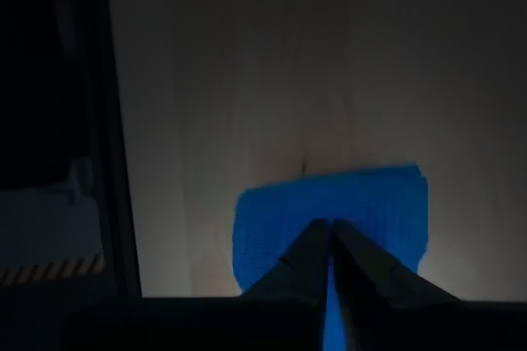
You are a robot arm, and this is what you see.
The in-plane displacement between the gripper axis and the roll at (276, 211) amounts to 18 millimetres left and 4 millimetres up.
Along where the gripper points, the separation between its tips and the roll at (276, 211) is 6 millimetres.
